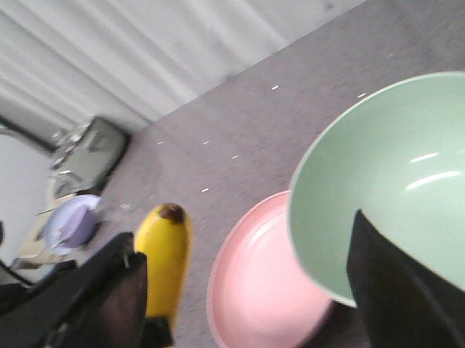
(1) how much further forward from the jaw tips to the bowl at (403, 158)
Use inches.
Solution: 9.5
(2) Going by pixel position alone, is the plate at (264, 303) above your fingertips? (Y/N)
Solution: N
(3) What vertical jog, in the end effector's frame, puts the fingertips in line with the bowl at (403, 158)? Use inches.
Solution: 2.5 down
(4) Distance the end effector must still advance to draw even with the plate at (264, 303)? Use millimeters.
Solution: 246
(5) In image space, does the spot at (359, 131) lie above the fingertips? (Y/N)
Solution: Y
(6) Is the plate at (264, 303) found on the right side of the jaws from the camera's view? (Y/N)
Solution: Y
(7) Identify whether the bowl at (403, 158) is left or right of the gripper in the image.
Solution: right
